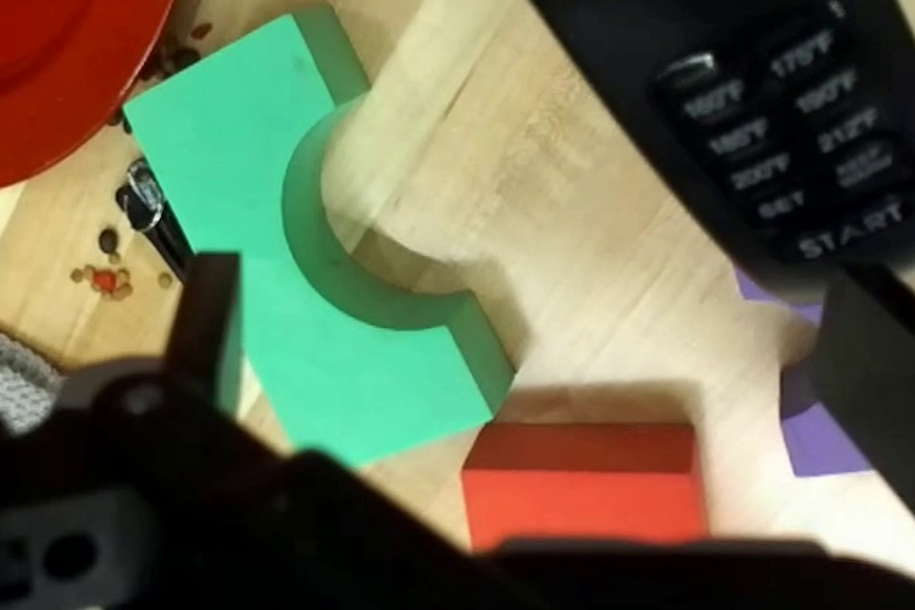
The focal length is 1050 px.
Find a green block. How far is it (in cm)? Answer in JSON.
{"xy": [374, 356], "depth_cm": 36.4}
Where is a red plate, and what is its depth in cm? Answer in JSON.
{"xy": [29, 22], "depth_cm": 41.9}
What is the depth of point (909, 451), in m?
0.14
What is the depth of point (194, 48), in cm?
40.2
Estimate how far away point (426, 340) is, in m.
0.36
